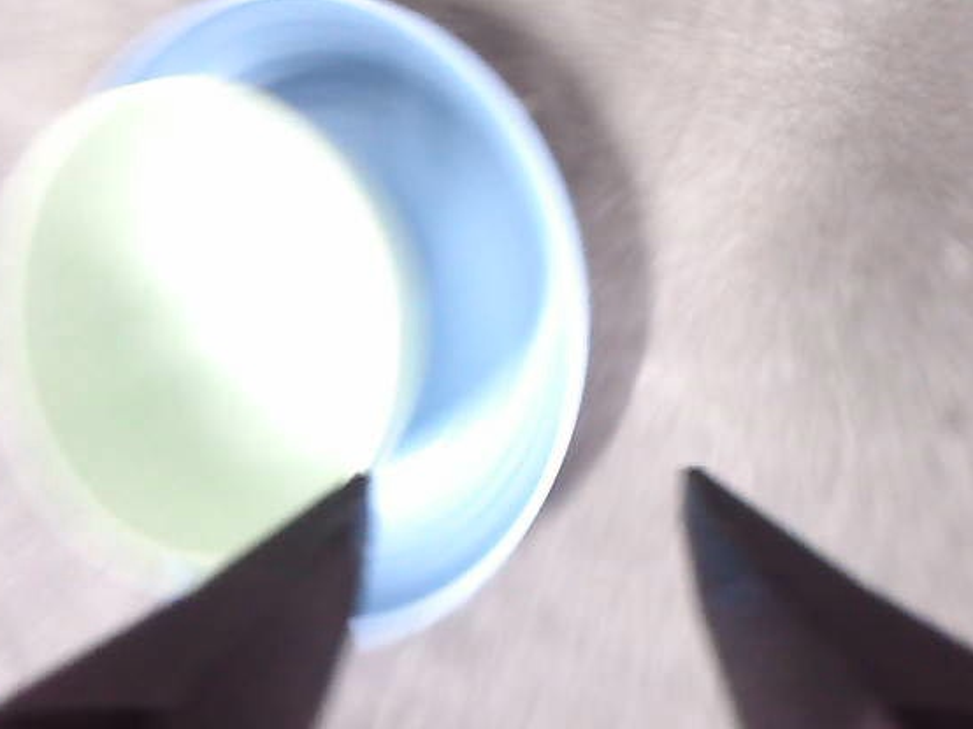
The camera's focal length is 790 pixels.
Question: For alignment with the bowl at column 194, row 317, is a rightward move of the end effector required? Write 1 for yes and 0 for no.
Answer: 0

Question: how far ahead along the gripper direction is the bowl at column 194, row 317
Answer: Still 132 mm.

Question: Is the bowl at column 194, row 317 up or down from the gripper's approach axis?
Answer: You'd move down.

